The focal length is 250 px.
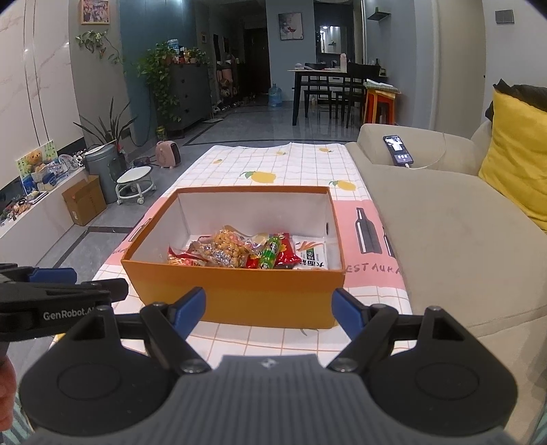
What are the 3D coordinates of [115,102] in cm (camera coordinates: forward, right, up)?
(193.4, -149.9, 124.3)

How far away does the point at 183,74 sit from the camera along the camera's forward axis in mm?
2663

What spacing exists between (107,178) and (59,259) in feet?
2.146

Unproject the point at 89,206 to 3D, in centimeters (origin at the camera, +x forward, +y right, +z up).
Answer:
(139.3, -120.3, 16.0)

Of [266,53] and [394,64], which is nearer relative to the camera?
[394,64]

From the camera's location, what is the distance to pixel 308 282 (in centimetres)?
28.3

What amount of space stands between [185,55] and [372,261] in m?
3.668

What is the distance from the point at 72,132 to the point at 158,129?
1334mm

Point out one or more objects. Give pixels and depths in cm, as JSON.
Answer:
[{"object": "green tube-shaped pack", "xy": [270, 255], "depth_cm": 39.2}, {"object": "flat white sachet", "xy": [313, 257], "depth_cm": 42.6}]

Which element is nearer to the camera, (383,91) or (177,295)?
(177,295)

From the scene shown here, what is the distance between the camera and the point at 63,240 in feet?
4.123

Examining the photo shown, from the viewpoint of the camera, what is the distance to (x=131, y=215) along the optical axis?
1.412 meters

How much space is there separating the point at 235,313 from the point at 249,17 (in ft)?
20.485

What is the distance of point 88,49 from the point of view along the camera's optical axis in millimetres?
1364

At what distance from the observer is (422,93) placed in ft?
5.941

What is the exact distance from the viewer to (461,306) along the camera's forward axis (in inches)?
13.16

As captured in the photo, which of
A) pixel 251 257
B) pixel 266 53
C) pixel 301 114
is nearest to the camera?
pixel 251 257

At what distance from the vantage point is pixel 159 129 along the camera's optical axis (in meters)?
2.730
